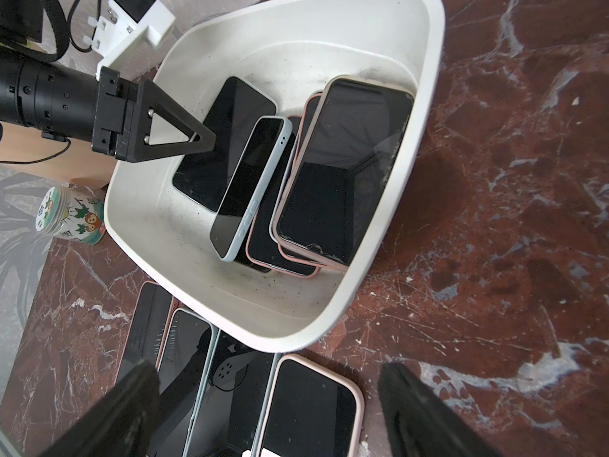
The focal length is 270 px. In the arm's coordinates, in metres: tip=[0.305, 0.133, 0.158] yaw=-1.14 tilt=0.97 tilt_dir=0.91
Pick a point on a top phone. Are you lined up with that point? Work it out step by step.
Top phone: at (206, 170)
Spot straight below the gripper: (377, 349)
Gap right in the image ≈ -0.176 m
Gap up in the image ≈ 0.187 m
Image right, in the arm's axes = (cos(yaw), sin(yaw)) = (cos(-1.14), sin(-1.14)) = (0.418, -0.909)
Image up, in the arm's axes = (-sin(yaw), cos(yaw)) = (0.909, 0.418)
Move = gap right × image right + gap up × image up = -0.176 × (0.418, -0.909) + 0.187 × (0.909, 0.418) = (0.096, 0.238) m
Target = tip + move = (0.305, 0.133) + (0.096, 0.238) = (0.401, 0.371) m
Length of the move = √(0.096² + 0.238²) = 0.257 m
Lined up (within 0.02 m)? 0.257 ≥ 0.02, so no
